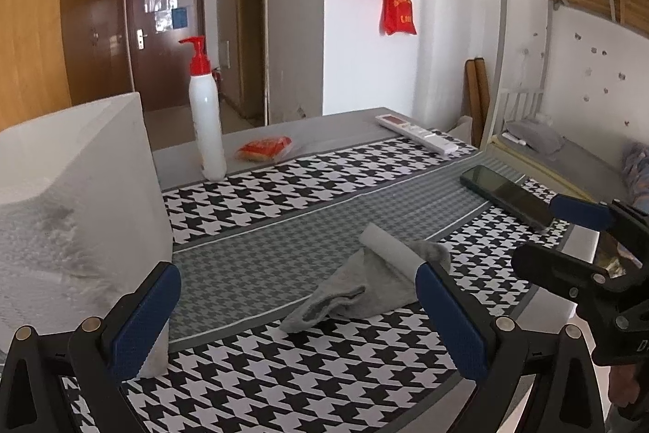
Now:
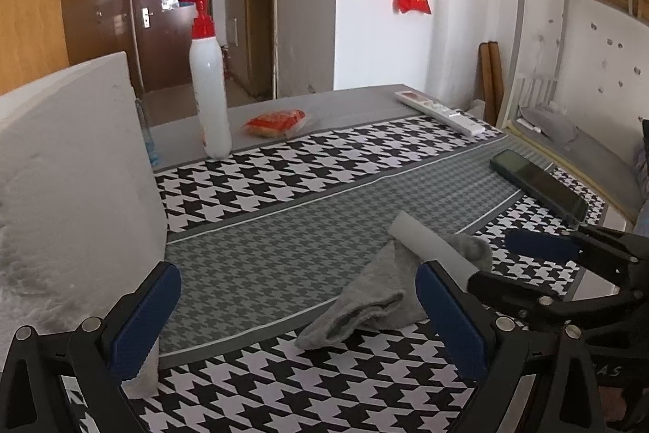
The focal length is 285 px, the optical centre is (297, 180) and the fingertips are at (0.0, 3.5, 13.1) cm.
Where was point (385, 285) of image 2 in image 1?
[354, 282]
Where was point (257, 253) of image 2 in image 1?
[249, 259]
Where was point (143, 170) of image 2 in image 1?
[153, 190]
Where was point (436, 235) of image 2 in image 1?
[401, 242]
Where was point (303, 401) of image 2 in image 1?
[287, 375]
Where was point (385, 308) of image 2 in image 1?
[351, 299]
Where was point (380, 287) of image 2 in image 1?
[350, 284]
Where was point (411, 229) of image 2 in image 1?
[378, 238]
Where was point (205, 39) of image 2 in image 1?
[202, 76]
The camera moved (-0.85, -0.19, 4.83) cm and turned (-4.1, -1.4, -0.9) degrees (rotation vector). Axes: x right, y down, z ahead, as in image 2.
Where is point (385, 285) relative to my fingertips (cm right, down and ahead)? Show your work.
Match in image 1: (354, 282)
Lens distortion: too large to triangulate
Estimated depth ~ 17.5 cm
Right of the camera ~ 5.9 cm
Down from the camera ~ 7.0 cm
From the fingertips = (right, down, depth) - fingertips = (5.9, 7.0, 17.5) - (0.0, 3.5, 13.1) = (5.9, 3.5, 4.4) cm
Between the fingers? no
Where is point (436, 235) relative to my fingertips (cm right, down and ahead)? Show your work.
Match in image 1: (401, 242)
Lens distortion: too large to triangulate
Estimated depth ~ 20.4 cm
Right of the camera ~ 11.0 cm
Down from the camera ~ 4.4 cm
From the fingertips = (right, down, depth) - fingertips = (11.0, 4.4, 20.4) - (0.0, 3.5, 13.1) = (11.0, 0.9, 7.3) cm
Between the fingers? no
